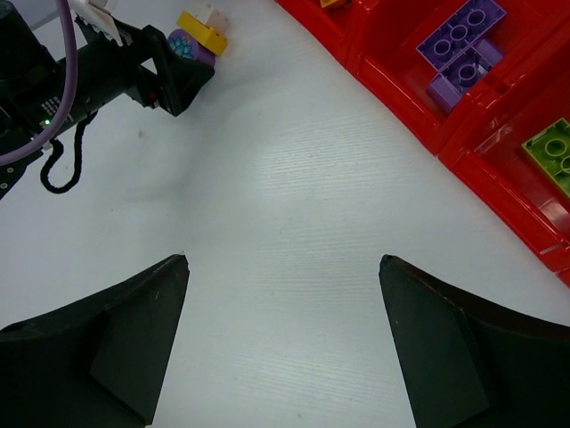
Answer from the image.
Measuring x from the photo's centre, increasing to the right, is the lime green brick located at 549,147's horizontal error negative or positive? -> positive
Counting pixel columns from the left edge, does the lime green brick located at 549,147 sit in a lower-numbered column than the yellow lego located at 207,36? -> no
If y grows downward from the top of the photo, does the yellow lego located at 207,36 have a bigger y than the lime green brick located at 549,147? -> no
